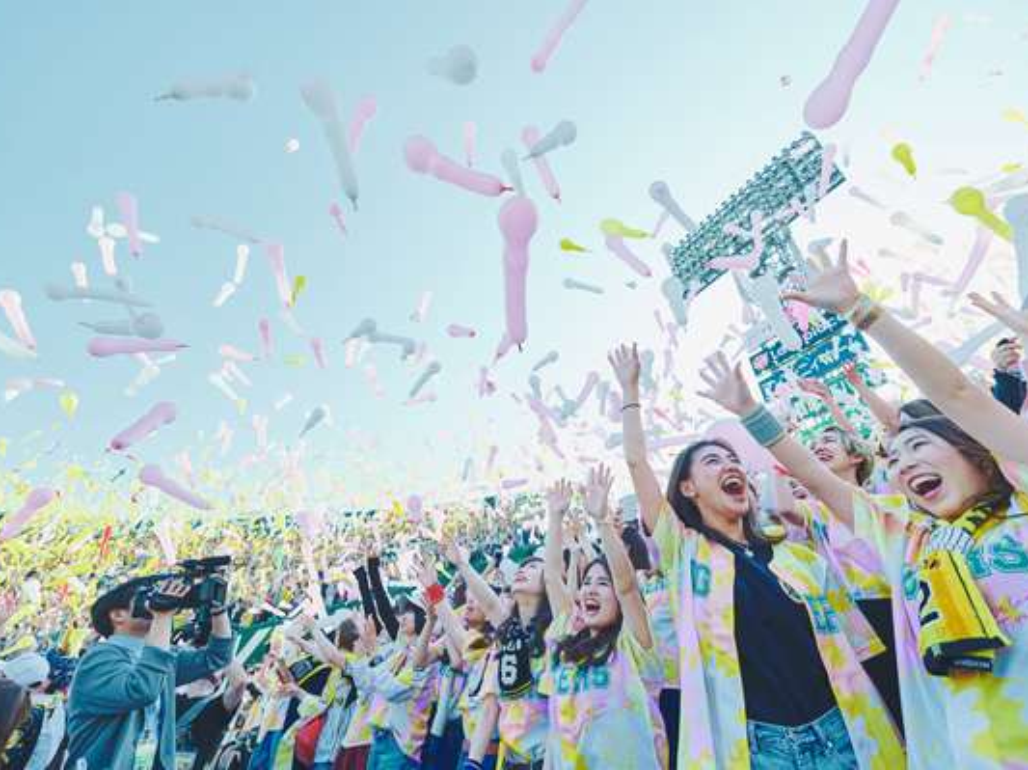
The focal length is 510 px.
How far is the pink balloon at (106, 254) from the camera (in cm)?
444.5
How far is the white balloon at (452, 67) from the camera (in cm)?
293.0
